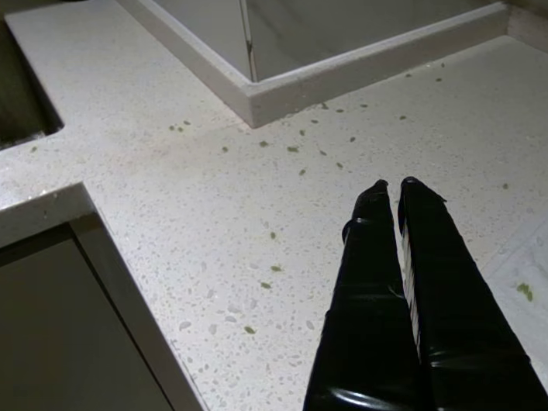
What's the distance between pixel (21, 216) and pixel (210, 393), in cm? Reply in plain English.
The distance is about 28.0 centimetres.
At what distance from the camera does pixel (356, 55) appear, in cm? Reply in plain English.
Close to 58.3 centimetres.
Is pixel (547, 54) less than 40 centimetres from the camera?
Nope
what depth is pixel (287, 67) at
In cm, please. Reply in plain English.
Around 55.5 centimetres.
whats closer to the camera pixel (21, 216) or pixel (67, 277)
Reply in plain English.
That would be pixel (21, 216).
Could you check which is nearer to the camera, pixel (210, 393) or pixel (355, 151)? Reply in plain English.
Looks like pixel (210, 393).
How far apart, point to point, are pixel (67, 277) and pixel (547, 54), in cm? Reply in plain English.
The distance is about 65.3 centimetres.
